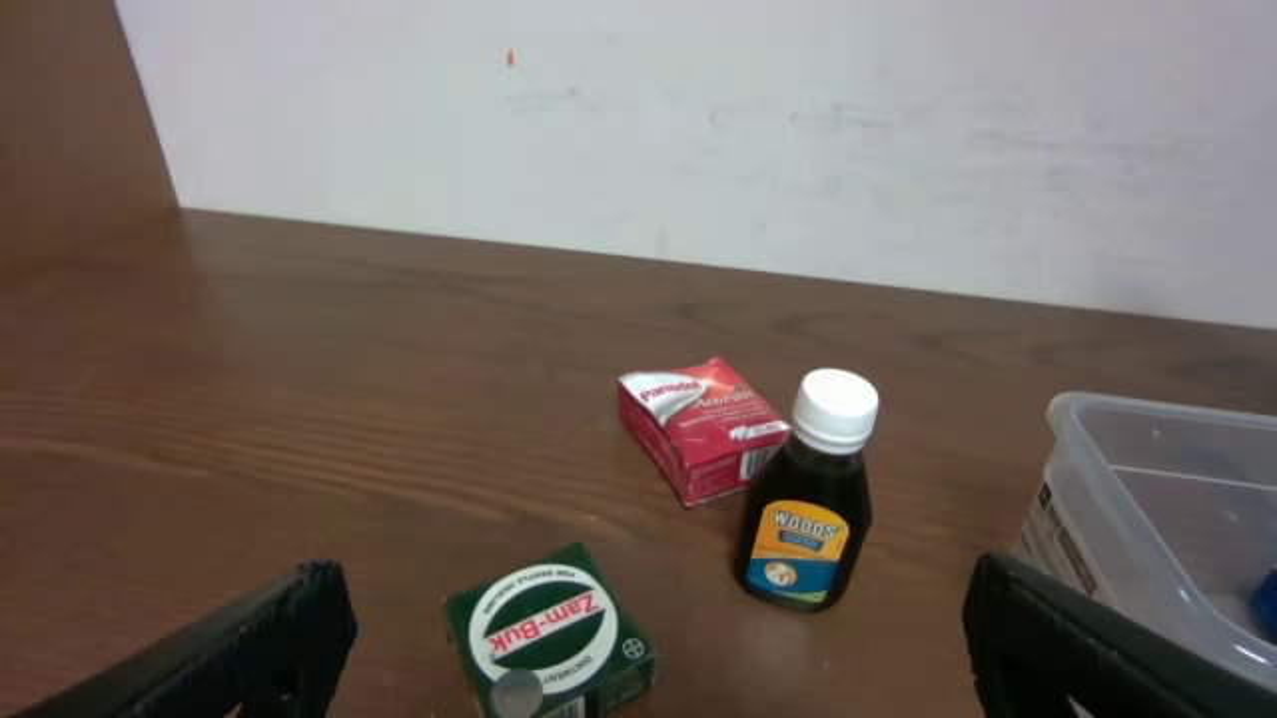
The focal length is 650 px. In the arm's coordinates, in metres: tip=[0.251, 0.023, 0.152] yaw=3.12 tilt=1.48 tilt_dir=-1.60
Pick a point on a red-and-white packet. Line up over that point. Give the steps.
Red-and-white packet: at (699, 417)
Where the gripper would land: below the picture
Error right in the picture ≈ 0.040 m
Error up in the picture ≈ 0.218 m
Picture right, in the arm's axes = (cos(yaw), sin(yaw)) = (cos(3.12), sin(3.12)) = (-1.000, 0.022)
Picture up, in the arm's axes = (-sin(yaw), cos(yaw)) = (-0.022, -1.000)
Move = error right · picture right + error up · picture up = 0.040 · (-1.000, 0.022) + 0.218 · (-0.022, -1.000) = (-0.045, -0.217) m
Target = tip + move = (0.251, 0.023) + (-0.045, -0.217) = (0.206, -0.194) m
Length of the move = √((-0.045)² + (-0.217)²) = 0.222 m
Lined up before moving (within 0.02 m)? 0.222 ≥ 0.02, so no
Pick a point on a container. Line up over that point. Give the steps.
Container: at (1168, 475)
Where the gripper would land: below the picture
Error right in the picture ≈ 0.243 m
Error up in the picture ≈ 0.154 m
Picture right, in the arm's axes = (cos(yaw), sin(yaw)) = (cos(3.12), sin(3.12)) = (-1.000, 0.022)
Picture up, in the arm's axes = (-sin(yaw), cos(yaw)) = (-0.022, -1.000)
Move = error right · picture right + error up · picture up = 0.243 · (-1.000, 0.022) + 0.154 · (-0.022, -1.000) = (-0.246, -0.149) m
Target = tip + move = (0.251, 0.023) + (-0.246, -0.149) = (0.005, -0.126) m
Length of the move = √((-0.246)² + (-0.149)²) = 0.288 m
Lined up before moving (within 0.02 m)? 0.288 ≥ 0.02, so no
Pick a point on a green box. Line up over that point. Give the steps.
Green box: at (539, 625)
Where the gripper would land: below the picture
Error right in the picture ≈ -0.027 m
Error up in the picture ≈ 0.093 m
Picture right, in the arm's axes = (cos(yaw), sin(yaw)) = (cos(3.12), sin(3.12)) = (-1.000, 0.022)
Picture up, in the arm's axes = (-sin(yaw), cos(yaw)) = (-0.022, -1.000)
Move = error right · picture right + error up · picture up = -0.027 · (-1.000, 0.022) + 0.093 · (-0.022, -1.000) = (0.025, -0.094) m
Target = tip + move = (0.251, 0.023) + (0.025, -0.094) = (0.276, -0.071) m
Length of the move = √(0.025² + (-0.094)²) = 0.097 m
Lined up before moving (within 0.02 m)? 0.097 ≥ 0.02, so no
